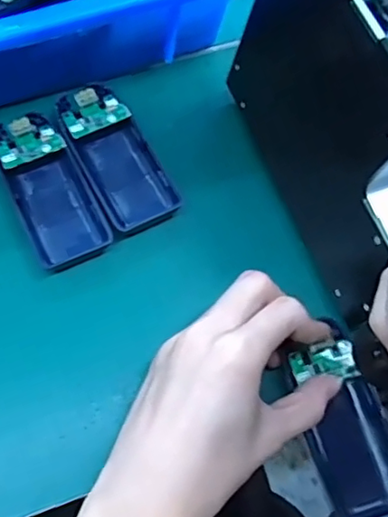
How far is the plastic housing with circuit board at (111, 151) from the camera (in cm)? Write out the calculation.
Endpoints: (81, 88), (152, 226)
Physical size ≈ 9.8 cm
Size in pixels = √((152 − 81)² + (226 − 88)²) = 155 px
Focal length ≈ 590 px
Distance from the camera = focal length × physical size / size in pixels = 590 × 9.8 / 155 = 37.3 cm
